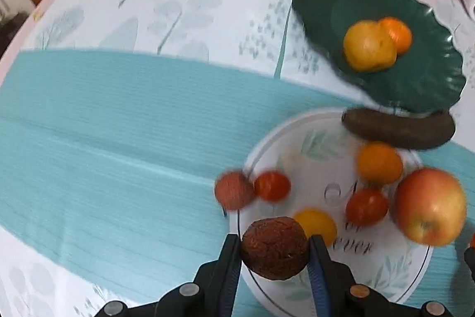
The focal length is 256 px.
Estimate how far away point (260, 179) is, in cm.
18.8
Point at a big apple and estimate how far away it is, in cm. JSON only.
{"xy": [431, 206], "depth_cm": 16.2}
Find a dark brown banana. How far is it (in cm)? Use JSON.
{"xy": [398, 129], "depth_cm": 20.3}
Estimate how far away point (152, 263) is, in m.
0.185
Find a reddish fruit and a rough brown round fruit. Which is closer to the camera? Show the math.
Reddish fruit: at (233, 190), depth ≈ 17.8 cm
Rough brown round fruit: at (274, 254), depth ≈ 11.0 cm
Compare the depths: 11.0 < 17.8
Closer: rough brown round fruit
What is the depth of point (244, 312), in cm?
18.6
